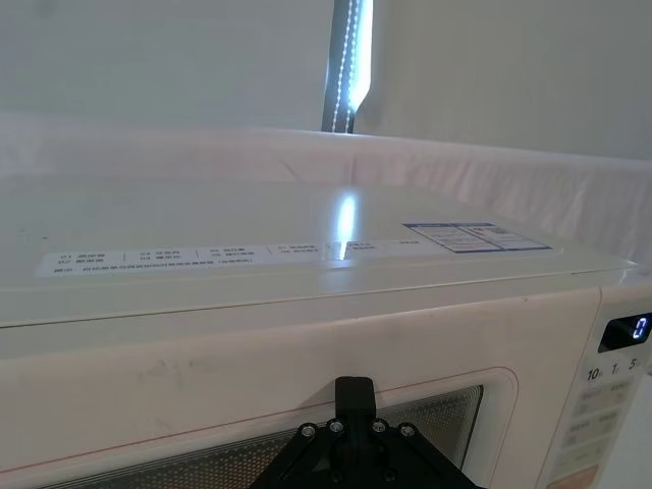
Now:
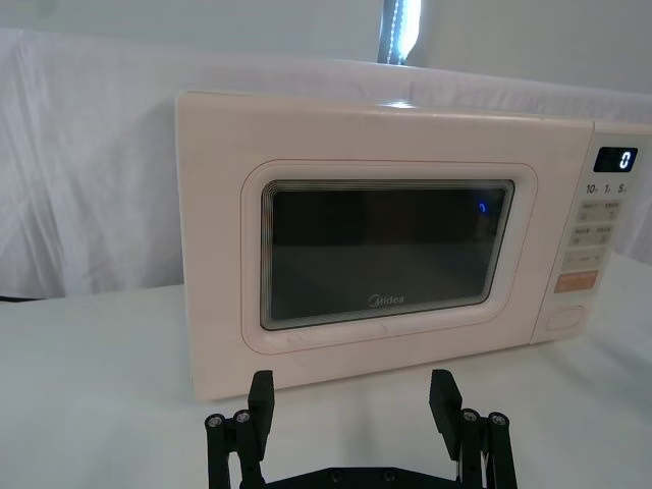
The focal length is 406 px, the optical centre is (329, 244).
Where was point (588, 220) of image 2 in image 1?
[588, 412]
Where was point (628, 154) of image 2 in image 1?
[643, 320]
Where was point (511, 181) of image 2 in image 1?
[478, 385]
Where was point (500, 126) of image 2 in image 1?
[460, 324]
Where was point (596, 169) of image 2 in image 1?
[602, 349]
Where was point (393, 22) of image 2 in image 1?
[341, 72]
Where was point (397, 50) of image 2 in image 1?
[346, 103]
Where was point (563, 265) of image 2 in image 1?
[553, 472]
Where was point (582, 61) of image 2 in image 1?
[549, 116]
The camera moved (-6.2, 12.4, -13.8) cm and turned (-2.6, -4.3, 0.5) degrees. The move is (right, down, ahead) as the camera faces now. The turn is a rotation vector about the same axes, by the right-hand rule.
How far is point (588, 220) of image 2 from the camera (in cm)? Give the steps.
Match in image 1: (588, 412)
Lens distortion: small
With the camera's turn undone = (588, 412) rotated by (2.6, 4.3, -0.5) degrees = (629, 397)
Parallax in y = 397 - 220 = 177 px
Pixels from centre = 397 - 244 = 153 px
Depth = (focal length × move down - pixels from centre × move ahead) / parallax = (406 × 12.4 - 153 × (-13.8)) / 177 = (5034.4 - (-2111.4)) / 177 = 7145.8 / 177 = 40.4 cm
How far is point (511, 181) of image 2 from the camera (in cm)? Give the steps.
Match in image 1: (478, 385)
Lens distortion: small
With the camera's turn undone = (478, 385) rotated by (2.6, 4.3, -0.5) degrees = (512, 367)
Parallax in y = 367 - 181 = 186 px
Pixels from centre = 367 - 244 = 123 px
Depth = (focal length × move down - pixels from centre × move ahead) / parallax = (406 × 12.4 - 123 × (-13.8)) / 186 = (5034.4 - (-1697.4)) / 186 = 6731.8 / 186 = 36.2 cm
